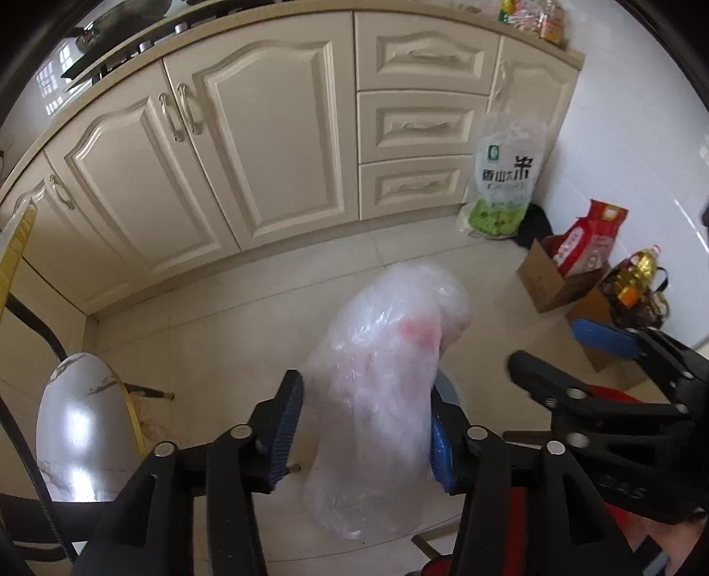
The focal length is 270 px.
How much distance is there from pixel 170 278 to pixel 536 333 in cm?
135.4

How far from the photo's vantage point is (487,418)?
2.203ft

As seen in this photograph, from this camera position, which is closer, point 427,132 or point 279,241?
point 427,132

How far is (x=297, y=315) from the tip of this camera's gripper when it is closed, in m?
0.729

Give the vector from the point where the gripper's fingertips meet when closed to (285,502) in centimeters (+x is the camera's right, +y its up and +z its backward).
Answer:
(-17.3, -44.5, -45.1)

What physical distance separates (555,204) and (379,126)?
0.891 meters

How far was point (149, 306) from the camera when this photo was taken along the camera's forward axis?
873 millimetres

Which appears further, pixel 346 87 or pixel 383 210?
pixel 383 210

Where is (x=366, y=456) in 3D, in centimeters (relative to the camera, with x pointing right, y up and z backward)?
(0.5, -5.3, -9.6)

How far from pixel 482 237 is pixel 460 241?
0.349 feet

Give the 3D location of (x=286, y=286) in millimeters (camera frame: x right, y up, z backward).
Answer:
(-219, 89, -888)

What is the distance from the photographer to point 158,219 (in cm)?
70.8

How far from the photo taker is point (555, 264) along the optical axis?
2.406 feet

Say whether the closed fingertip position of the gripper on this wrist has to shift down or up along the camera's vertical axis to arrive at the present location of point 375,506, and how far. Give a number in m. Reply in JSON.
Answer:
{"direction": "down", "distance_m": 0.042}

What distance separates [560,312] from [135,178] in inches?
57.36

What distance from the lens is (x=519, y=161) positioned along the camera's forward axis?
2.473 ft

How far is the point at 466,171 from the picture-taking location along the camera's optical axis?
2.992 ft

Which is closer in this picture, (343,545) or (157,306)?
(343,545)

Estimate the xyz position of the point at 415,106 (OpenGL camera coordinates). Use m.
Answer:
(0.182, 0.609, -0.640)

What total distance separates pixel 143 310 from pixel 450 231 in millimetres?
1233

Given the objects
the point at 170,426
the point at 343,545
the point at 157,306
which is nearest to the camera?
the point at 343,545

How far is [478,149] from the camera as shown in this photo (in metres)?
0.756

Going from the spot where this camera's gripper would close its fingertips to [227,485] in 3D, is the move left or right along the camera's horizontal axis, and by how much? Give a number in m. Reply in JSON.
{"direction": "left", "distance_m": 0.031}

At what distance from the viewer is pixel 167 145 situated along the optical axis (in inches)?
20.40

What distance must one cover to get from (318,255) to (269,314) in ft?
0.873

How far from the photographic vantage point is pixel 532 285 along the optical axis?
838 mm

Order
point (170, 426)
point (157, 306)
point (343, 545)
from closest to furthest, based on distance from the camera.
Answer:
1. point (343, 545)
2. point (170, 426)
3. point (157, 306)
